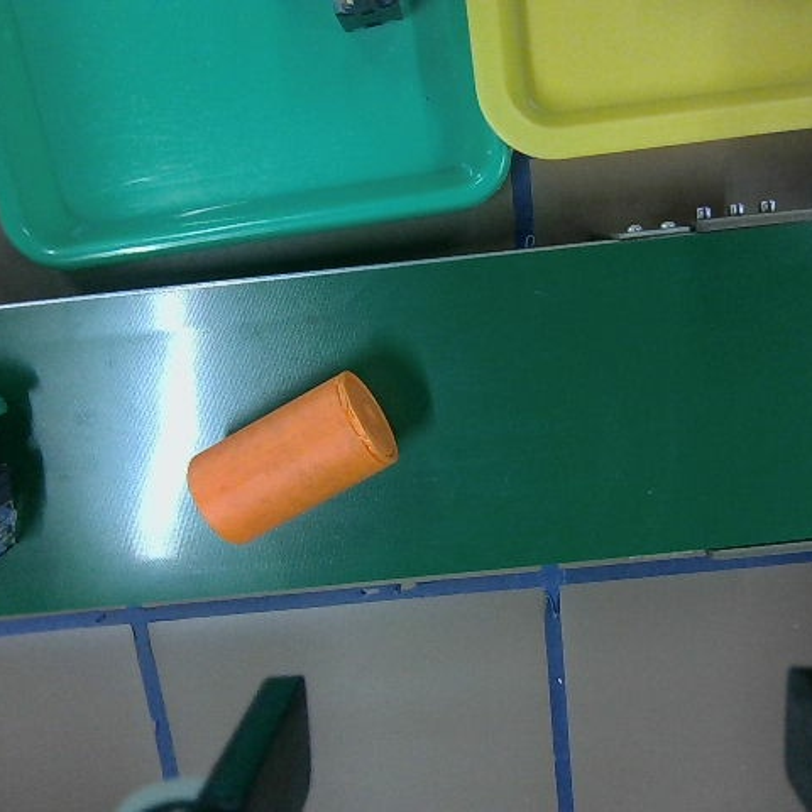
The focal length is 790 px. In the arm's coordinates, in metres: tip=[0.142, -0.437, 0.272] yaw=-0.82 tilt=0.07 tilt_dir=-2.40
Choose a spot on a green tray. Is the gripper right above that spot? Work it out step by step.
Green tray: at (144, 126)
Going straight down, the gripper lands at: (510, 447)
Error right in the picture ≈ -0.178 m
Error up in the picture ≈ 0.157 m
Picture right, in the arm's axes = (cos(yaw), sin(yaw)) = (cos(-0.82), sin(-0.82)) = (0.682, -0.731)
Picture up, in the arm's axes = (-sin(yaw), cos(yaw)) = (0.731, 0.682)
Move = error right * picture right + error up * picture up = -0.178 * (0.682, -0.731) + 0.157 * (0.731, 0.682) = (-0.007, 0.237) m
Goal = tip + move = (0.142, -0.437) + (-0.007, 0.237) = (0.135, -0.200) m
Length of the move = sqrt((-0.007)^2 + 0.237^2) = 0.237 m
Lined up (within 0.02 m)? 0.237 >= 0.02, so no
